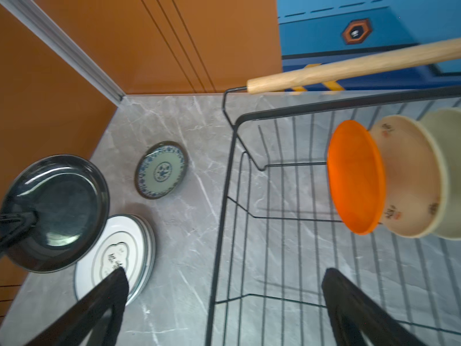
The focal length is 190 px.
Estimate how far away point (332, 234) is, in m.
0.328
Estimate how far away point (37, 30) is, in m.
0.518
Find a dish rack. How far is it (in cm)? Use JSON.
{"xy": [439, 282], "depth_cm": 26.6}
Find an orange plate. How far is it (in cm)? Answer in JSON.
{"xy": [354, 160], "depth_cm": 29.0}
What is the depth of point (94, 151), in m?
0.680
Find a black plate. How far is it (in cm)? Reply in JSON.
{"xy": [60, 188], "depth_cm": 29.1}
